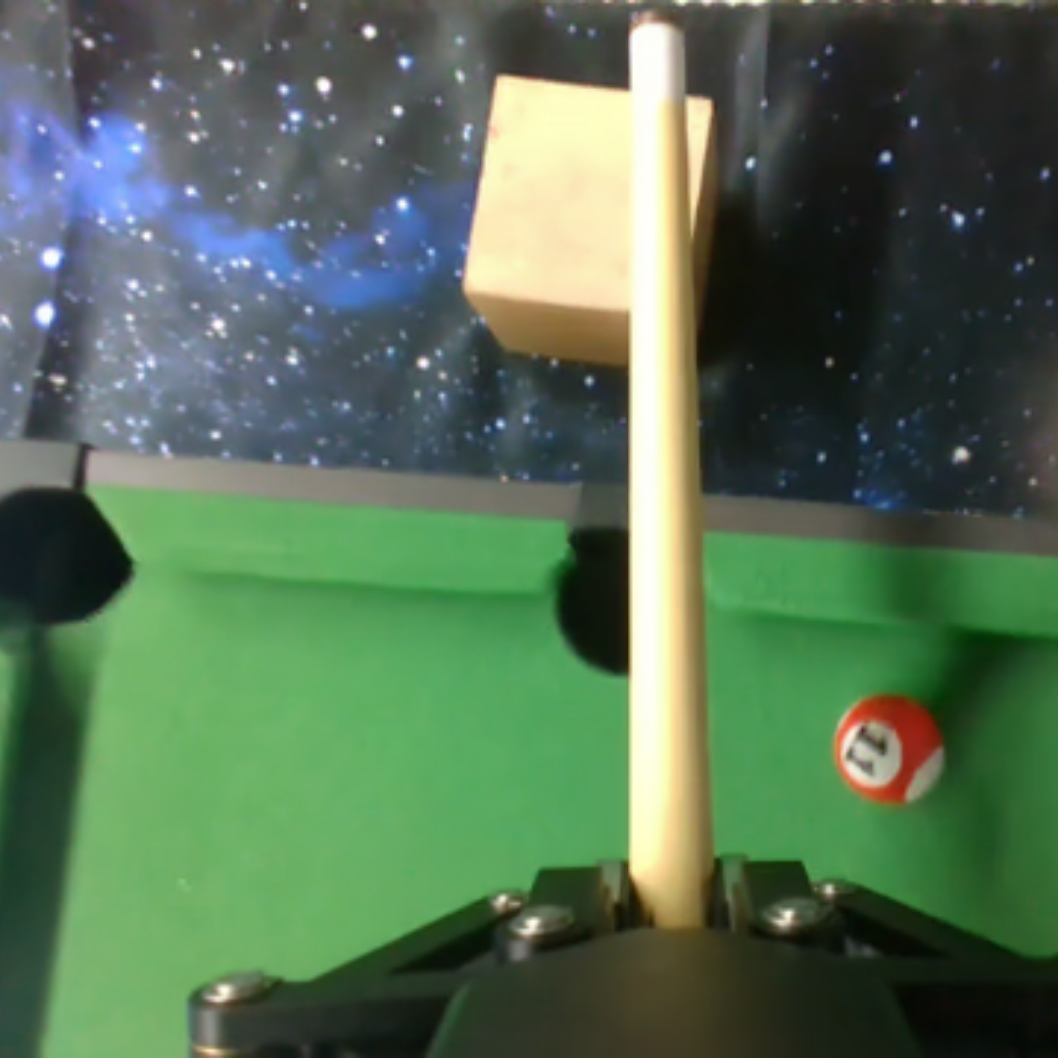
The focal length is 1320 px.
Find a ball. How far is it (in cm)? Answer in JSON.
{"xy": [891, 747], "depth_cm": 29.6}
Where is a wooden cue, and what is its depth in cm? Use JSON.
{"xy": [668, 806], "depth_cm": 16.7}
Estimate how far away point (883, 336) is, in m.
0.389
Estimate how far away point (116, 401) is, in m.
0.399
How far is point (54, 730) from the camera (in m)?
0.331
